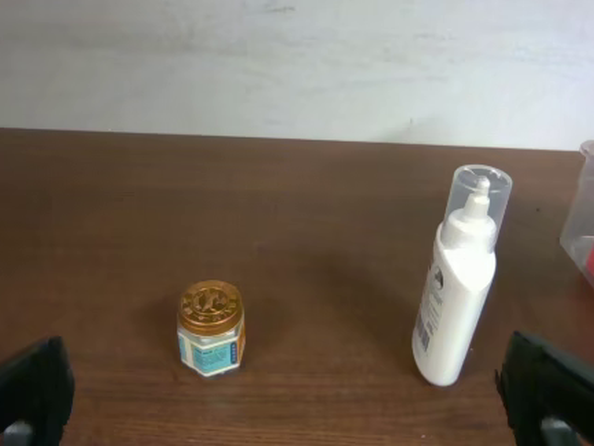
Would a small pan to the right move the white bottle at pixel (x=457, y=282) closer to the edge of the picture?
Options: no | yes
=> no
In a per-half count of items, which half's total, left or right, does the white bottle at pixel (x=457, y=282) not add to?
Options: right | left
=> left
